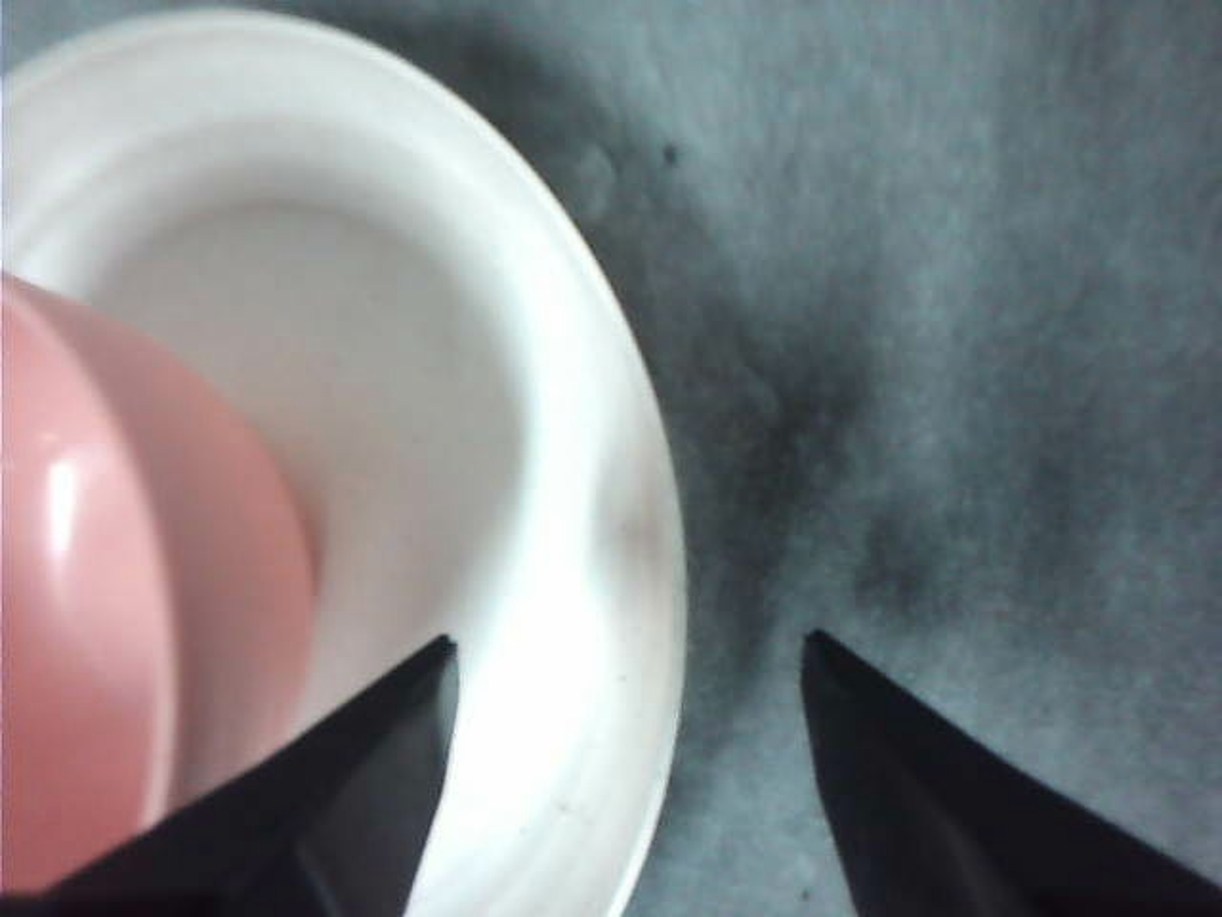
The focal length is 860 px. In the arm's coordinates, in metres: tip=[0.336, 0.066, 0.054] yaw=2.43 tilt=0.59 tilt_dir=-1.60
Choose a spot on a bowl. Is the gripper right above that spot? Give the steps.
Bowl: at (115, 633)
Going straight down, the gripper lands at: (660, 652)
Offset right in the picture ≈ -0.125 m
Offset up in the picture ≈ -0.006 m, ignoring height (the point only appears above the landing spot because of the viewpoint)
Picture right, in the arm's axes = (cos(yaw), sin(yaw)) = (cos(2.43), sin(2.43)) = (-0.757, 0.653)
Picture up, in the arm's axes = (-sin(yaw), cos(yaw)) = (-0.653, -0.757)
Move = offset right × picture right + offset up × picture up = -0.125 × (-0.757, 0.653) + (-0.006) × (-0.653, -0.757) = (0.099, -0.077) m
New position = tip + move = (0.336, 0.066) + (0.099, -0.077) = (0.435, -0.011) m
Length of the move = √(0.099² + (-0.077)²) = 0.125 m
Lined up (within 0.02 m)? 0.125 ≥ 0.02, so no
